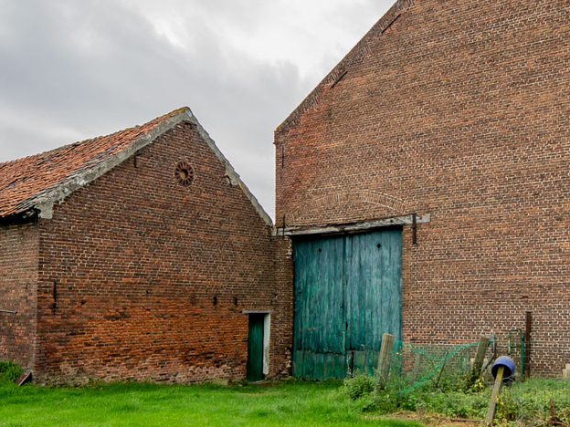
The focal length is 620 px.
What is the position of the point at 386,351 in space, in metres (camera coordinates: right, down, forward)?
(1.88, 2.52, 11.08)

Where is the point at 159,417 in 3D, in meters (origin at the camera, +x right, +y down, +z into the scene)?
(-2.04, 3.38, 10.42)

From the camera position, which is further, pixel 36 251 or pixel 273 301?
pixel 273 301

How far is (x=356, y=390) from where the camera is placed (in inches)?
461

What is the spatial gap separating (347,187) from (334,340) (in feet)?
14.1

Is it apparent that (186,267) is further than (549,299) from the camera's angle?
Yes

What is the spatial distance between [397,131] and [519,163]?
3549 millimetres

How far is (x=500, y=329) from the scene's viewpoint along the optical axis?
13.6 metres

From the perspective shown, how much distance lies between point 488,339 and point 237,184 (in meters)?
8.18

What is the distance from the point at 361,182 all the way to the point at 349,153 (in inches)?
37.1

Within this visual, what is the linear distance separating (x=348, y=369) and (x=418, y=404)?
19.9 feet

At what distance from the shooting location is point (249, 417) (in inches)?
413

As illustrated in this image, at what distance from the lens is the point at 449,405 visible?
10182 mm

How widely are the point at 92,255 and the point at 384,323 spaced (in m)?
7.34

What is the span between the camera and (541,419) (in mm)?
8806

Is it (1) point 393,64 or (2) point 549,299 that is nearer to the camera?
(2) point 549,299

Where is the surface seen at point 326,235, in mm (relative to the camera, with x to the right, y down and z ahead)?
(1243, 649, 17766)

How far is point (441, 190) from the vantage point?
1501cm

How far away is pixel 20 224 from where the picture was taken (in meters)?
14.2

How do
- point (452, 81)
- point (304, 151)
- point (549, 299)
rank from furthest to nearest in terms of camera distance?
1. point (304, 151)
2. point (452, 81)
3. point (549, 299)

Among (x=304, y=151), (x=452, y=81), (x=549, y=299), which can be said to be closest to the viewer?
(x=549, y=299)

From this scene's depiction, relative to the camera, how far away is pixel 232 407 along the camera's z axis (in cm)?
1163

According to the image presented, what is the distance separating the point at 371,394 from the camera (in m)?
11.1
